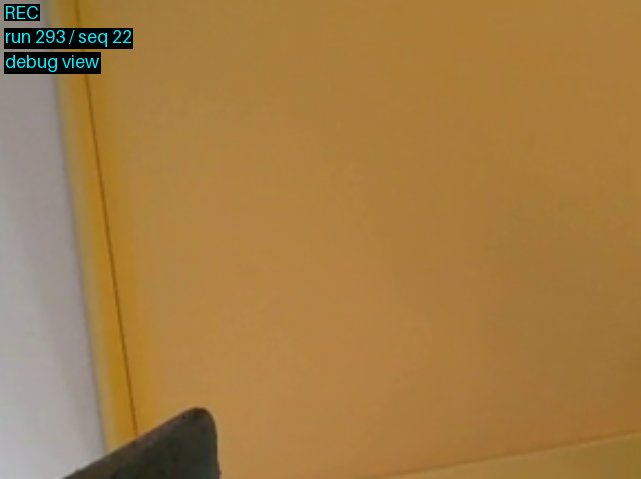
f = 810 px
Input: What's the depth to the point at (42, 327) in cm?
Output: 36.7
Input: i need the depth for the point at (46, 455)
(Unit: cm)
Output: 34.9
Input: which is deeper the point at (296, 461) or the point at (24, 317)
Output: point at (24, 317)
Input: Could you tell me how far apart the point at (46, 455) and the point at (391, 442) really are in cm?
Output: 18.8
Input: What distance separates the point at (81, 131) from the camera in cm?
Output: 38.5
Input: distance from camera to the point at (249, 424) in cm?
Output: 27.5
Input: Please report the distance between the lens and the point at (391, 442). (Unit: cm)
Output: 22.0
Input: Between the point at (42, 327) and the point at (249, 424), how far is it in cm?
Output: 13.4
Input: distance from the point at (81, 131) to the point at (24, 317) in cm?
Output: 8.6
